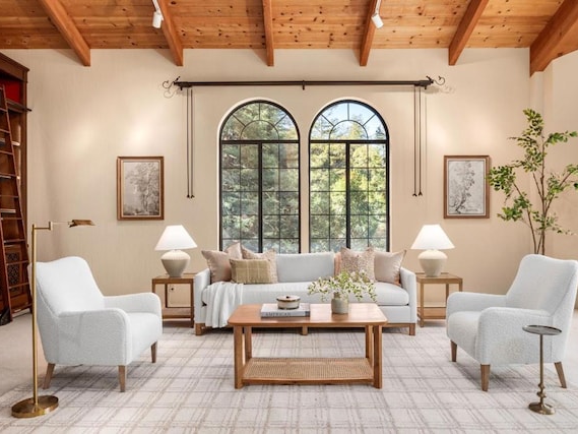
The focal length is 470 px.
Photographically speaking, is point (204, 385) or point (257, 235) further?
point (257, 235)

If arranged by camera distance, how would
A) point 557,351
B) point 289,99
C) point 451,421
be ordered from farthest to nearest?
point 289,99, point 557,351, point 451,421

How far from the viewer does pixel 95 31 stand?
20.5 feet

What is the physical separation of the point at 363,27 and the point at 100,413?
17.5 feet

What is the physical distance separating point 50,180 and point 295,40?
3.89 m

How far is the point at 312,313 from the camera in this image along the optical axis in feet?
12.3

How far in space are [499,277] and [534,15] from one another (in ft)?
11.4

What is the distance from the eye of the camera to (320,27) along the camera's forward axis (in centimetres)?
611

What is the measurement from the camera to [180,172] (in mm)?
6520

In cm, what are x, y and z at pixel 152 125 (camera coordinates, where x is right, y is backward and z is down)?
(-189, -654, -127)

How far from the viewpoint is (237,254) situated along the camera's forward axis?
18.0 ft

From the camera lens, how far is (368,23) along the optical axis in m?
5.86

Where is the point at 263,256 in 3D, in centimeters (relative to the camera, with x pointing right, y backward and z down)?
(-30, -553, 47)

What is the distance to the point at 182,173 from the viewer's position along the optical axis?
652 centimetres

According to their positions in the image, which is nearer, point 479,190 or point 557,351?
point 557,351

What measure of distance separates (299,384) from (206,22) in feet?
15.6

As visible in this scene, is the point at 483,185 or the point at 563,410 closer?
the point at 563,410

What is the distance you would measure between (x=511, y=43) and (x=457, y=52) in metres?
0.84

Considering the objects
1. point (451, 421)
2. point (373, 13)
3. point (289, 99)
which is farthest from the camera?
point (289, 99)

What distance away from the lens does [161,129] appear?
653 centimetres

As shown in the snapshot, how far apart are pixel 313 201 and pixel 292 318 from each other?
3264 millimetres

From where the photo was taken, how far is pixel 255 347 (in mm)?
4414

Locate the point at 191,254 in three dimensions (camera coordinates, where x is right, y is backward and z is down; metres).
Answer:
(-1.35, -6.52, 0.52)
